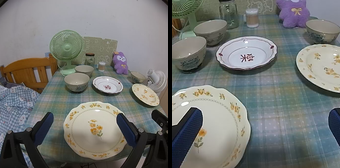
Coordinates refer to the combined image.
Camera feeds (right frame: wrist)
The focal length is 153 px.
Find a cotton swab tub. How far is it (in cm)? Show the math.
Pixel: (252, 18)
Endpoints: (251, 8), (253, 28)
Apparent size = √((253 - 251)² + (28 - 8)²) = 20 px
Physical size ≈ 8.5 cm
Depth = focal length × physical size / apparent size = 153 × 8.5 / 20 = 65.0 cm
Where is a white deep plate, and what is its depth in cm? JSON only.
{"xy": [246, 55], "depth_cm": 45.5}
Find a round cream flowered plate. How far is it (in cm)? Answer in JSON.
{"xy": [333, 68], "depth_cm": 39.8}
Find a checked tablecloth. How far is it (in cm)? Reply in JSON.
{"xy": [291, 119], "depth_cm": 28.5}
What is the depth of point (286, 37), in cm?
56.2
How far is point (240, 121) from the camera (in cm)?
25.6
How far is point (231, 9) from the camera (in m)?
0.58
